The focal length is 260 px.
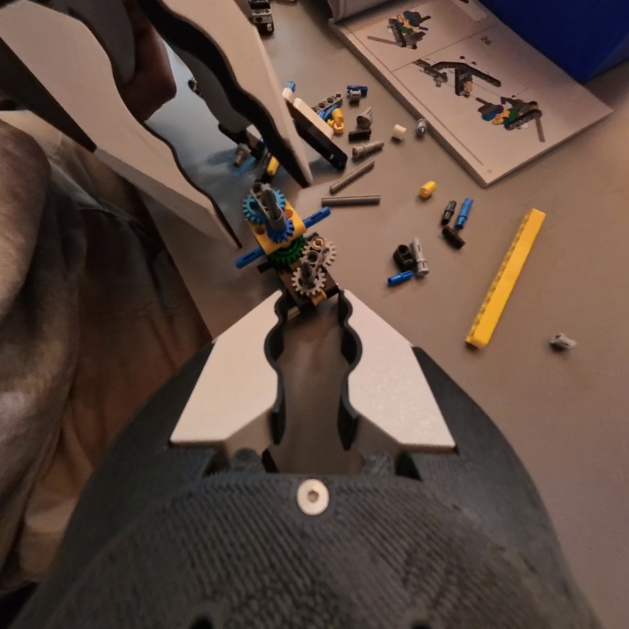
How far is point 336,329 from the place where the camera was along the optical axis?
0.152m

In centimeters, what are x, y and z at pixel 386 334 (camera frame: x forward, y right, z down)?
(9.9, 2.7, 0.7)

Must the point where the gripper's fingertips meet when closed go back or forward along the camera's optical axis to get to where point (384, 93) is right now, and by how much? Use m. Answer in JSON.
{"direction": "forward", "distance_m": 0.054}

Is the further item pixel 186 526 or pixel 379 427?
pixel 379 427

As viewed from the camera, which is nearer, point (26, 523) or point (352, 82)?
point (26, 523)

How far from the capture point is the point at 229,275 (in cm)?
16.1

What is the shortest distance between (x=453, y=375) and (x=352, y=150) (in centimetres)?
16.4

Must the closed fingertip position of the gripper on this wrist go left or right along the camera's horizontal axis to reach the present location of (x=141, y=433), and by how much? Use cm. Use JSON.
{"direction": "left", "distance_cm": 4.2}

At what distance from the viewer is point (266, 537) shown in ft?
0.147

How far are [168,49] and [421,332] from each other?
0.293m

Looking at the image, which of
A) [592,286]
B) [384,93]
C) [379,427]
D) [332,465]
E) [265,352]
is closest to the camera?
[379,427]

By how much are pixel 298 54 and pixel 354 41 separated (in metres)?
0.047

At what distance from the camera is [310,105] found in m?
0.201

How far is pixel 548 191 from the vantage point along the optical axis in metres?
0.181

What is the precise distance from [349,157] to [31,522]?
0.952 feet

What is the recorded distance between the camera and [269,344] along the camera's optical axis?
9.5 centimetres

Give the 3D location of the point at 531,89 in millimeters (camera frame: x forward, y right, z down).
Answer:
(203, 168, -174)

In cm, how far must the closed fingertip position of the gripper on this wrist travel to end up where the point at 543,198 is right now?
17.1

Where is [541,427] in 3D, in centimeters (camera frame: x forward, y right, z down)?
(13.8, 11.9, 5.9)

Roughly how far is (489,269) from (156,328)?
225 mm

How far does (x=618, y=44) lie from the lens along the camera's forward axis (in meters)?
0.180

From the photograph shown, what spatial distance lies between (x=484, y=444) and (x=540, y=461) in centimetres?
11.1

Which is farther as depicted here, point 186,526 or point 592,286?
point 592,286

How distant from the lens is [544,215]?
0.547 feet

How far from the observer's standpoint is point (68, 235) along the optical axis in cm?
17.5

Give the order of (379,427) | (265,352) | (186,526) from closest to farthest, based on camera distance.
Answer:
(186,526) < (379,427) < (265,352)

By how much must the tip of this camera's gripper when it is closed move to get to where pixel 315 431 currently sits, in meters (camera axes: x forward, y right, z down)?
(-0.016, 0.000, 0.075)
